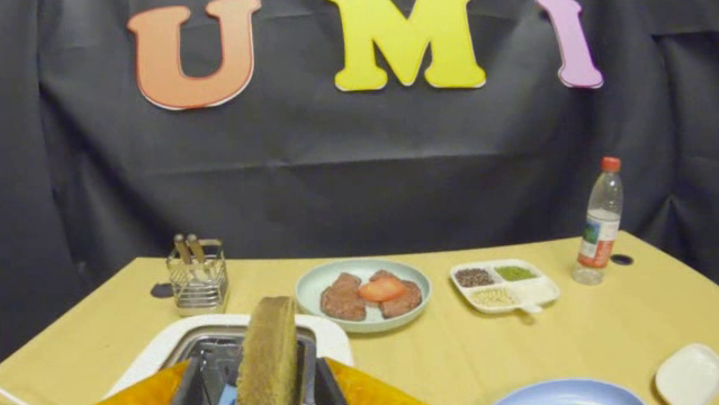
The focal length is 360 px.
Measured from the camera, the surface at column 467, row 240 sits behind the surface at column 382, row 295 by 35.1 cm.
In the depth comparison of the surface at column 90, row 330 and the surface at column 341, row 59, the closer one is the surface at column 90, row 330.
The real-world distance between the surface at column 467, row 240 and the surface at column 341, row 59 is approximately 56.6 cm.
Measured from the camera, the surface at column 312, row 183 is 79.2 cm away.
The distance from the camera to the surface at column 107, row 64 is 64.0 cm.
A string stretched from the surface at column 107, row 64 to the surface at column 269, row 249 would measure 64.8 cm.
